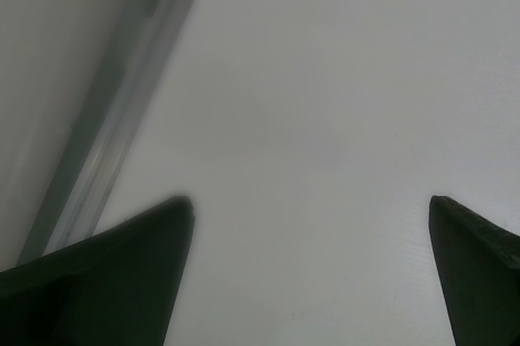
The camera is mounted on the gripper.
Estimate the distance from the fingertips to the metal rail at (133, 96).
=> 384 mm
